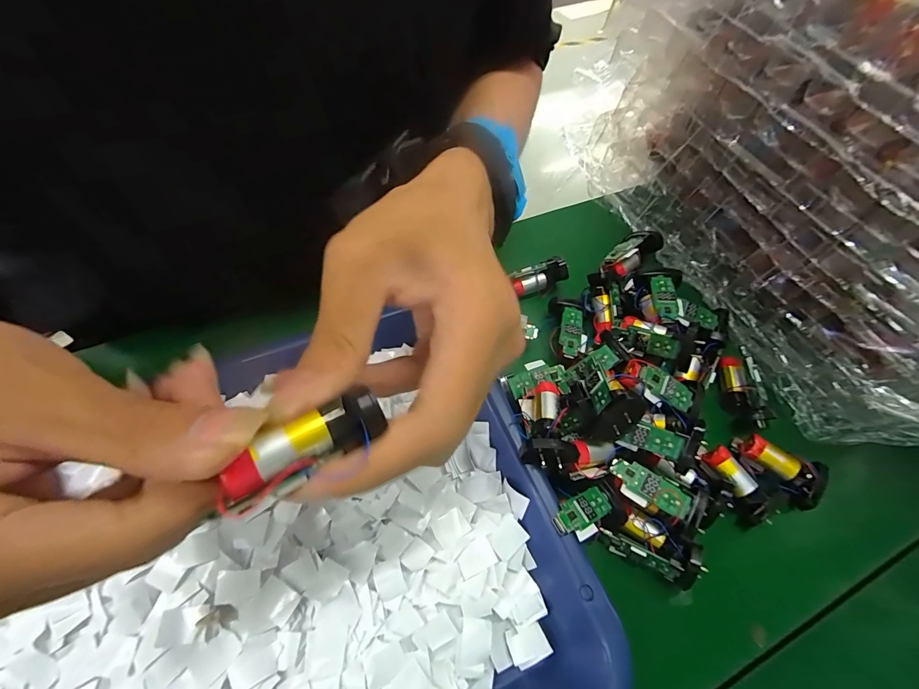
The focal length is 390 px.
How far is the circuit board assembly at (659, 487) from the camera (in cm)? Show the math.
Endpoints: (609, 470), (694, 512)
True size ≈ 5.4 cm
Size in the image = √((694 − 609)² + (512 − 470)²) = 95 px
Distance = focal length × true size / size in the image = 390 × 5.4 / 95 = 22.2 cm
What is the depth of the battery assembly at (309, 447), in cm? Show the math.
Endpoints: (218, 502), (379, 403)
True size ≈ 5.2 cm
Size in the image = √((379 − 218)² + (502 − 403)²) = 189 px
Distance = focal length × true size / size in the image = 390 × 5.2 / 189 = 10.7 cm
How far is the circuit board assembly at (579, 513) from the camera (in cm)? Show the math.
Endpoints: (555, 526), (609, 498)
True size ≈ 3.4 cm
Size in the image = √((609 − 555)² + (526 − 498)²) = 61 px
Distance = focal length × true size / size in the image = 390 × 3.4 / 61 = 21.7 cm
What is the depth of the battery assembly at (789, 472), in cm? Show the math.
Endpoints: (732, 444), (826, 486)
True size ≈ 6.5 cm
Size in the image = √((826 − 732)² + (486 − 444)²) = 103 px
Distance = focal length × true size / size in the image = 390 × 6.5 / 103 = 24.6 cm
